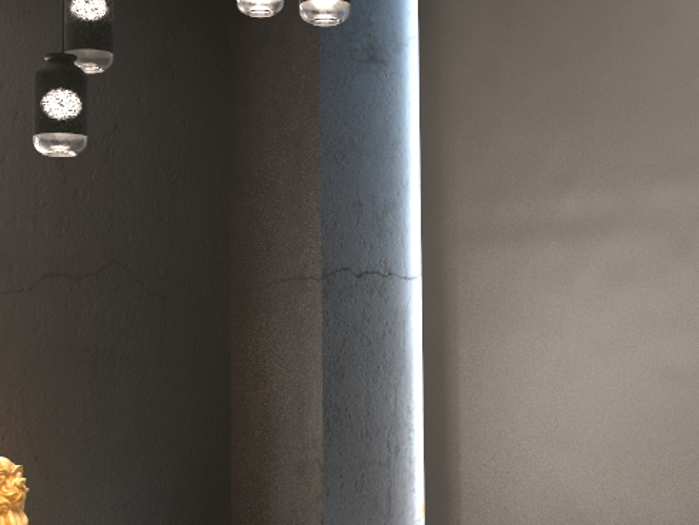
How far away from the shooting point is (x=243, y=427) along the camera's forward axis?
503 centimetres

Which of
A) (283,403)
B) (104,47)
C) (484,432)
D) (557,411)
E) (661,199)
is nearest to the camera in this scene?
(104,47)

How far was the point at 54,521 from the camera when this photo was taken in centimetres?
468

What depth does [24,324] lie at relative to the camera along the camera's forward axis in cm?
464

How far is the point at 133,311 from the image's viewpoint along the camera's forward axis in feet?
16.0

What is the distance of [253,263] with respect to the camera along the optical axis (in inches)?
196

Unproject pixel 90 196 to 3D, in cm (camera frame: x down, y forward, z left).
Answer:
(-25, 480, 99)

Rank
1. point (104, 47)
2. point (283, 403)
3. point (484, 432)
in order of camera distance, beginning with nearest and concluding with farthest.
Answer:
point (104, 47), point (484, 432), point (283, 403)

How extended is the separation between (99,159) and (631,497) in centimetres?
234

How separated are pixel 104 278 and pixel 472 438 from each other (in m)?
1.52

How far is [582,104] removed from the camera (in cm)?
408

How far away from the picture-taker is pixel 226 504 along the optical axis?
5.08m

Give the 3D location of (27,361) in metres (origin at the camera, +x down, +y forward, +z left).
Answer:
(0.36, 4.64, 1.18)

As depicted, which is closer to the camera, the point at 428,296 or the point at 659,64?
the point at 659,64

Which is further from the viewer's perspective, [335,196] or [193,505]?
[193,505]

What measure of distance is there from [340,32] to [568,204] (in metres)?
1.13

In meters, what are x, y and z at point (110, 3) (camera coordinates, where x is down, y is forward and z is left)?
(-0.66, 3.20, 0.61)

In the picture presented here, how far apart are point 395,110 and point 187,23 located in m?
0.96

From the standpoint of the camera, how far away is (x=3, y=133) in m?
4.62

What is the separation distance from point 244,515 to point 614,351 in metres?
1.78

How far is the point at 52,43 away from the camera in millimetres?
4738

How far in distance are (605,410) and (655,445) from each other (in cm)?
23

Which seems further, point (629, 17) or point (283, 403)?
point (283, 403)
